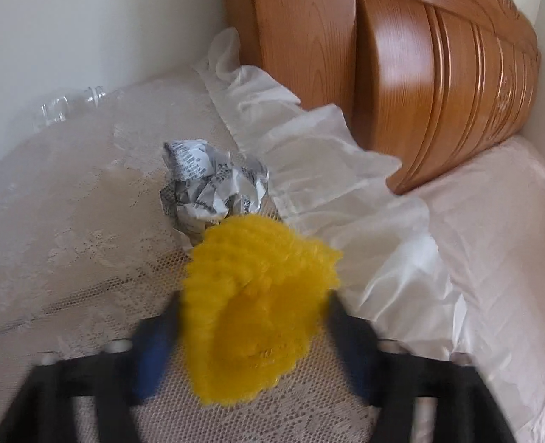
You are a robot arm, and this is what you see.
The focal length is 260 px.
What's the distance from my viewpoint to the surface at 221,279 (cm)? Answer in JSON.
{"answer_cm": 9.1}
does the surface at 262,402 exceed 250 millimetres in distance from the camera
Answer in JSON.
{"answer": false}
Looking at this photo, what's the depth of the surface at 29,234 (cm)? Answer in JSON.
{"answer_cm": 15.7}
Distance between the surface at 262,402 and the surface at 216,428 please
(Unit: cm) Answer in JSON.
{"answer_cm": 2.9}
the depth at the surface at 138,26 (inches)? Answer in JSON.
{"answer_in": 9.1}
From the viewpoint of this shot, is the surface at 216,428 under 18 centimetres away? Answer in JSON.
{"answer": true}
